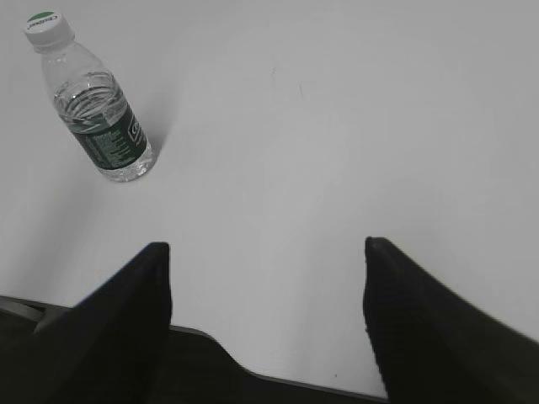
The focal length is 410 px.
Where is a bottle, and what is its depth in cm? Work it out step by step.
Position in the image: (99, 119)
Edges: (57, 113), (115, 80)
Size in the image = sqrt((115 - 57)**2 + (113 - 80)**2) = 67 px
Physical size ~ 5.4 cm
Distance from the camera = focal length * physical size / size in the image = 410 * 5.4 / 67 = 33.0 cm
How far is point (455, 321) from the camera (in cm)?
7.7
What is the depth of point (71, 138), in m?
0.477
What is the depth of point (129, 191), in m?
0.424
